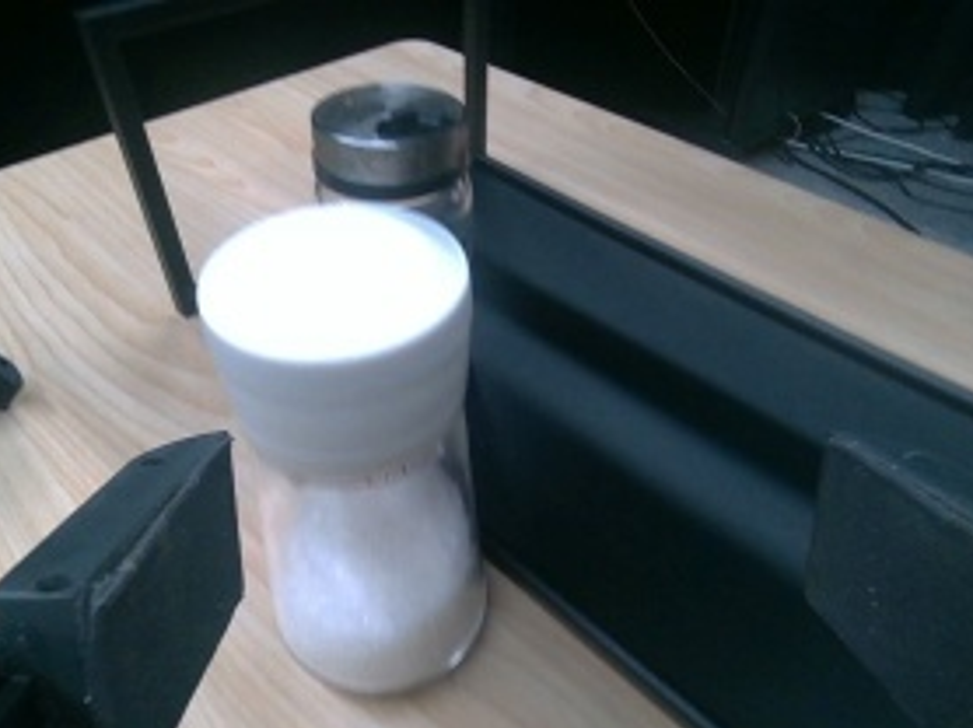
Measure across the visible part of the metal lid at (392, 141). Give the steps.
True span ≈ 4.8 cm
Endpoints: (313, 141), (467, 141)
Apparent span = 467 - 313 = 154 px
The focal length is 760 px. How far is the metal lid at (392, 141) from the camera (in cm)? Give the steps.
Distance = focal length × true span / apparent span = 760 × 4.8 / 154 = 23.7 cm
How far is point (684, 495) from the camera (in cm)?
25.6
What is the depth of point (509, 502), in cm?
25.5
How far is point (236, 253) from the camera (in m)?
0.150
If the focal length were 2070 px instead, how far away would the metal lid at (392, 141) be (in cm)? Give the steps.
Distance = focal length × true span / apparent span = 2070 × 4.8 / 154 = 64.5 cm
